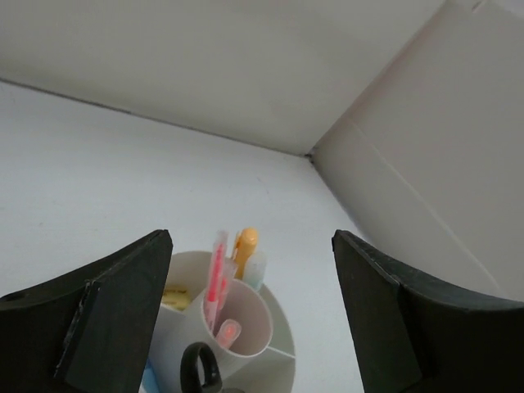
> How much space is there between your fingertips and the organizer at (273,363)? [cm]
17.5 cm in a straight line.
